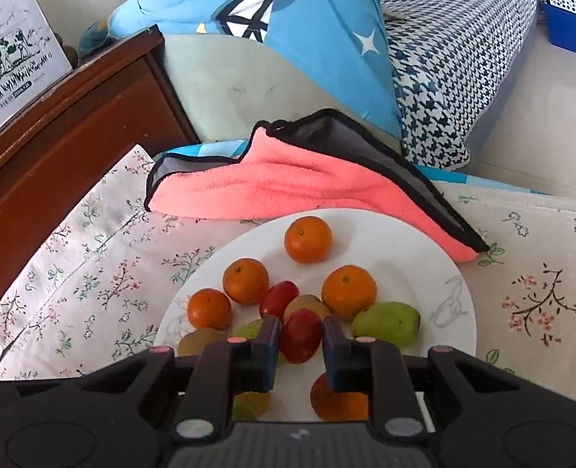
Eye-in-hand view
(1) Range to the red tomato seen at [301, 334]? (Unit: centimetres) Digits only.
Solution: 13.3
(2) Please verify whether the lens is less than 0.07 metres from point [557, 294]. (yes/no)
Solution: no
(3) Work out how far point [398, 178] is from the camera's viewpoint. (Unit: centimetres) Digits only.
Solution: 25.6
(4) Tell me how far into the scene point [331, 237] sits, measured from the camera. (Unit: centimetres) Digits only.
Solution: 25.8
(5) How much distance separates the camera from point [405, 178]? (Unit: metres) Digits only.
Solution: 0.262
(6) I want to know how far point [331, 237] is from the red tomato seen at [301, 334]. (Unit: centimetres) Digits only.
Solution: 13.3
